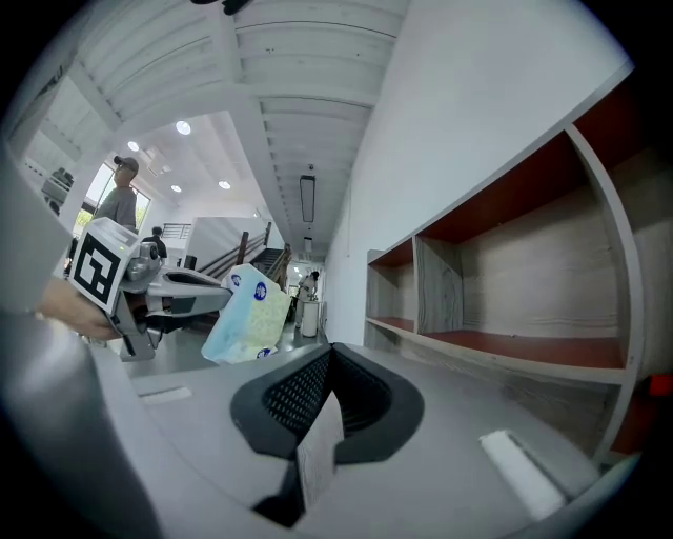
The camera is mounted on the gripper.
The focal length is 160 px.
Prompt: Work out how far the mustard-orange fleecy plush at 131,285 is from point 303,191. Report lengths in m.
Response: Can't see any mustard-orange fleecy plush

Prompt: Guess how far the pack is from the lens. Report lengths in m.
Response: 0.18 m

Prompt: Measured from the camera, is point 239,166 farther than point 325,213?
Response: Yes

